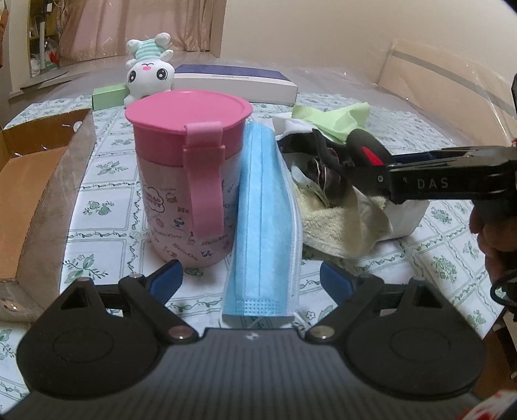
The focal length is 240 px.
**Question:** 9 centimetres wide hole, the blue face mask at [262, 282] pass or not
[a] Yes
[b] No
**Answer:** [a]

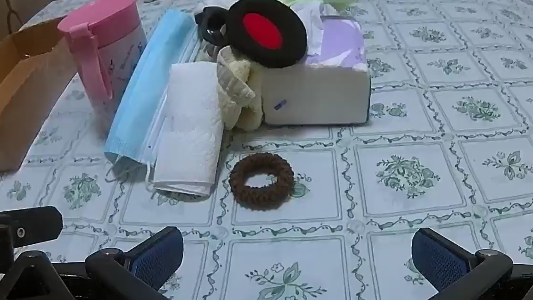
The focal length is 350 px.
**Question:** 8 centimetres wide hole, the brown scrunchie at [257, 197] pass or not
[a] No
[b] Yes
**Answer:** [b]

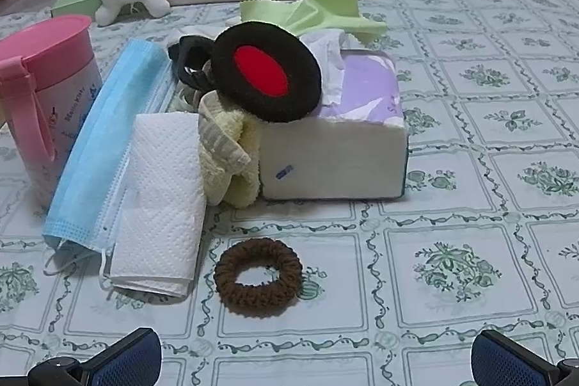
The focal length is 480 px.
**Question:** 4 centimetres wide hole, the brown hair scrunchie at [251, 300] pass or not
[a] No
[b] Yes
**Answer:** [a]

